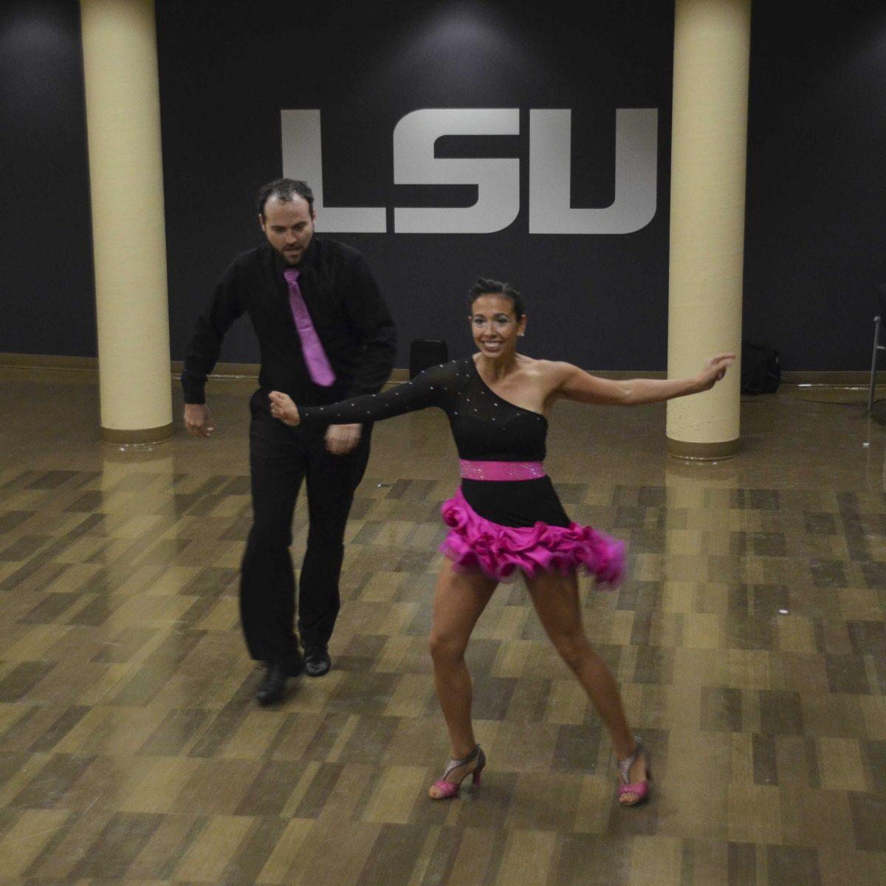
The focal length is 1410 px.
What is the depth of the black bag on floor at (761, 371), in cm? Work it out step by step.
Edges: (753, 342), (753, 396)
True size ≈ 37.1 cm
Apparent size = 396 − 342 = 54 px
Depth = focal length × true size / apparent size = 1410 × 37.1 / 54 = 968.7 cm
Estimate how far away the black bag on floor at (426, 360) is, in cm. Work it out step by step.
Edges: (408, 358), (449, 358)
True size ≈ 28.3 cm
Apparent size = 449 − 408 = 41 px
Depth = focal length × true size / apparent size = 1410 × 28.3 / 41 = 973.2 cm
